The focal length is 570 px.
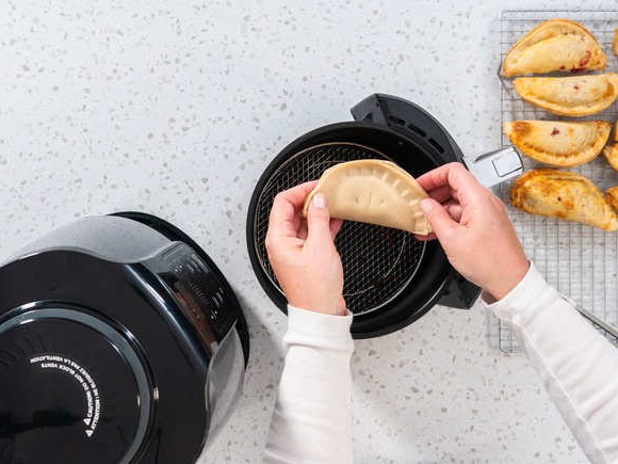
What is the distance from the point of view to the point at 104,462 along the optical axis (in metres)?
0.49

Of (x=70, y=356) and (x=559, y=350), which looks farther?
(x=559, y=350)

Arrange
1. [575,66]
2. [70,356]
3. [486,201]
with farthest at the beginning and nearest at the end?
[575,66]
[486,201]
[70,356]

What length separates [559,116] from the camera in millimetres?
806

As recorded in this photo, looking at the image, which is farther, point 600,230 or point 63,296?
point 600,230

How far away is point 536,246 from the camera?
2.64ft

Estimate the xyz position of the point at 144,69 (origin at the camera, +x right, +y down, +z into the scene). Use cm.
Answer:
(-23, -22, 77)

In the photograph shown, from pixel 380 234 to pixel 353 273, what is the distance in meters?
0.06

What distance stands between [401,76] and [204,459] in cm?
60

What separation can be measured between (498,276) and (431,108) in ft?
1.01

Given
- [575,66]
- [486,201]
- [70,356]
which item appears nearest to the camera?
[70,356]

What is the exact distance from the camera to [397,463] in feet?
2.66

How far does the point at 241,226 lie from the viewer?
79cm

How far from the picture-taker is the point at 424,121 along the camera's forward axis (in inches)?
28.8

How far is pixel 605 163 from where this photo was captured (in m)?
0.81

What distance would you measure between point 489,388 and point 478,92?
413mm

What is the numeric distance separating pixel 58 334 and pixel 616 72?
2.56ft

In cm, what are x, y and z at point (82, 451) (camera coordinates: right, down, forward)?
(-20, 19, 49)

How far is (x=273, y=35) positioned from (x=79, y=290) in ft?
1.50

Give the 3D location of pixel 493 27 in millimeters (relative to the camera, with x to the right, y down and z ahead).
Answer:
(252, -280, 794)

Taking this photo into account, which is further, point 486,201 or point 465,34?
point 465,34

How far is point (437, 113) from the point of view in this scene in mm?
794

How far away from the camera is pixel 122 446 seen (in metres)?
0.49
